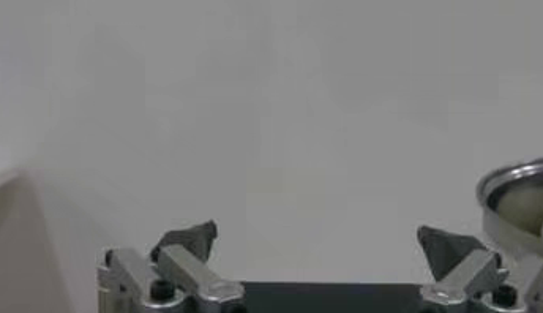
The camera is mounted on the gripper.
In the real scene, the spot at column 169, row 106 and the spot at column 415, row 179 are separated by 320 millimeters, point to point.
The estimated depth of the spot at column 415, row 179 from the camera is 652 millimeters.
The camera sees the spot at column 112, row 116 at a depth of 645 millimeters.
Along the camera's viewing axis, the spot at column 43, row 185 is 668 millimeters out.
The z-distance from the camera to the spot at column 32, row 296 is 703 millimeters.
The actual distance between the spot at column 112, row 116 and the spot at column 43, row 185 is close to 126 millimeters.
